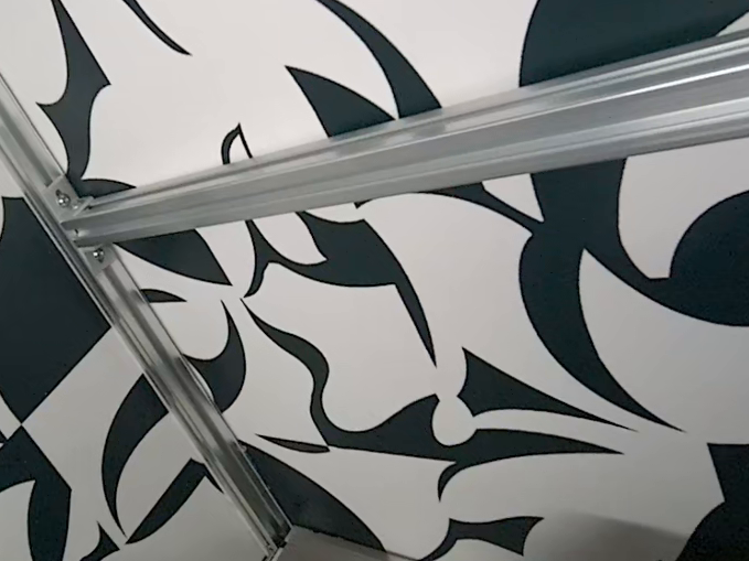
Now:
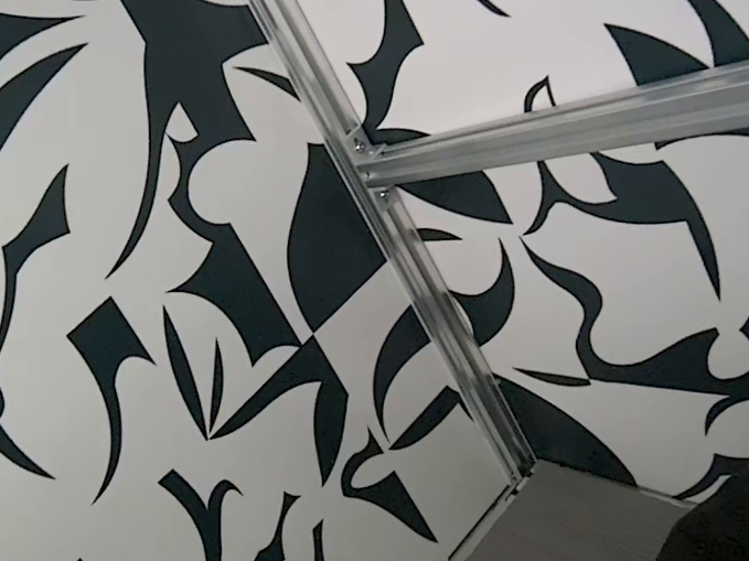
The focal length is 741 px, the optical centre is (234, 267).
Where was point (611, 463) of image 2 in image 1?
[359, 528]
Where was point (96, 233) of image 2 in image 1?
out of view
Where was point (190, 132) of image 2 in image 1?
out of view
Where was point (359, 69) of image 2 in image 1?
[50, 111]
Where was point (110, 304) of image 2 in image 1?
out of view
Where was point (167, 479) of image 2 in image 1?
out of view
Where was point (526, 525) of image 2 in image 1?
out of view
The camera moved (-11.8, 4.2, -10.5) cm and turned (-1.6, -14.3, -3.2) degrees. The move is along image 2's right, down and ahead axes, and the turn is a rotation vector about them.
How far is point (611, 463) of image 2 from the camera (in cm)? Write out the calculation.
Match in image 1: (359, 528)
Lens distortion: small, but non-square pixels can throw off triangulation
Depth by eye ≈ 82.9 cm
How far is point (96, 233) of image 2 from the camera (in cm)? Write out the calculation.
Match in image 1: out of view, so can't triangulate
Depth by eye ≈ 72.3 cm
